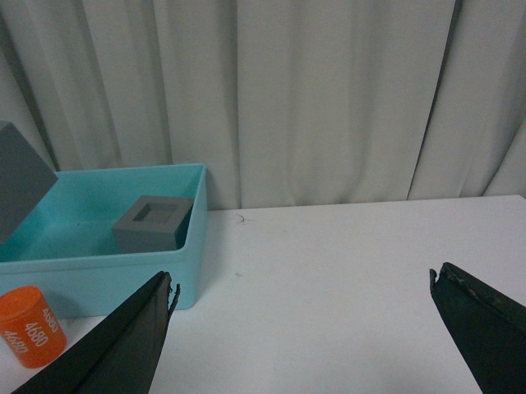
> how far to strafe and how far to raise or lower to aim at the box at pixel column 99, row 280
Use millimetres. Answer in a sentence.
Centering the claw on the box at pixel column 99, row 280 means moving it 199 mm to the left and 199 mm down.
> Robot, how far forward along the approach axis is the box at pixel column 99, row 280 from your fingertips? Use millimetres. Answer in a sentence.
Looking down the gripper's axis, the fingertips are behind the box at pixel column 99, row 280 by 204 mm.
